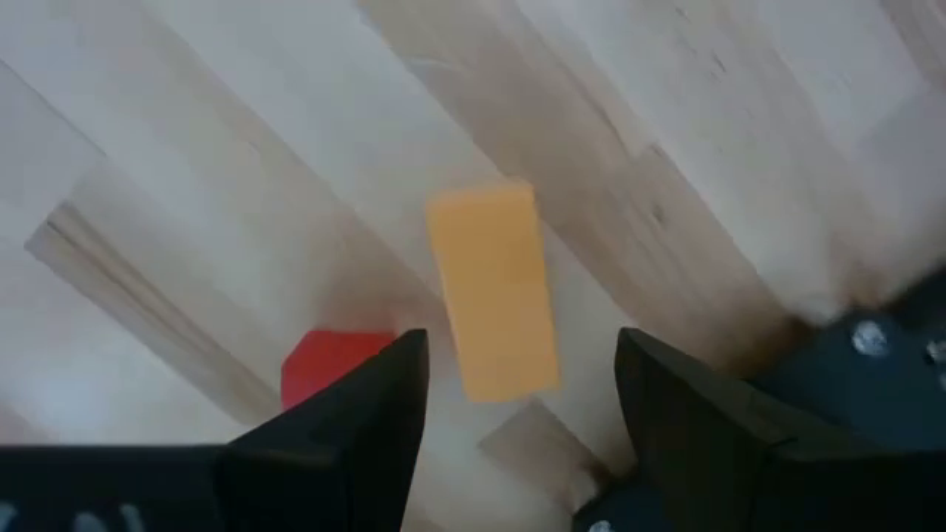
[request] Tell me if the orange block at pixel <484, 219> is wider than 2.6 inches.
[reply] no
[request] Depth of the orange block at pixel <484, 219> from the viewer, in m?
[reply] 0.133 meters
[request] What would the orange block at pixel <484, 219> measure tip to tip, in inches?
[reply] 2.5 inches
